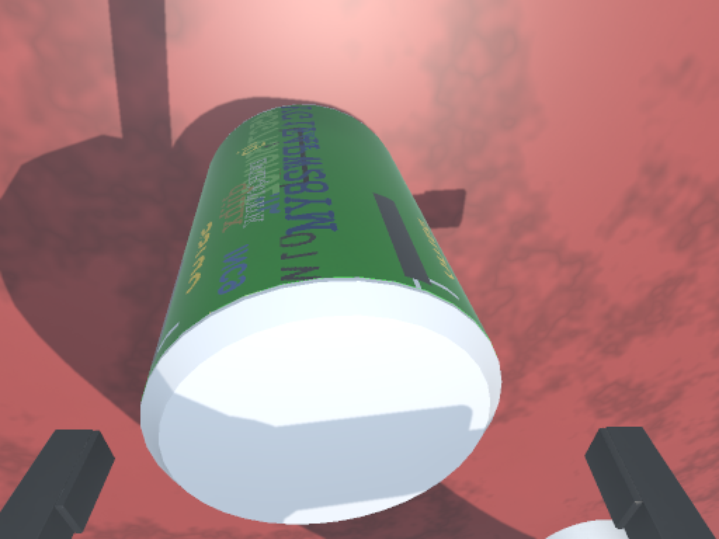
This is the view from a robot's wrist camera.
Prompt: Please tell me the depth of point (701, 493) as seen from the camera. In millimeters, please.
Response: 394 mm

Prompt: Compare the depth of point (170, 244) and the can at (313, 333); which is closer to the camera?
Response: The can at (313, 333)

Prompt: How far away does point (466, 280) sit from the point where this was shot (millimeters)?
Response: 220 mm

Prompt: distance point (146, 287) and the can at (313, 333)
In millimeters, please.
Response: 145 mm

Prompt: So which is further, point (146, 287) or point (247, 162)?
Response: Point (146, 287)

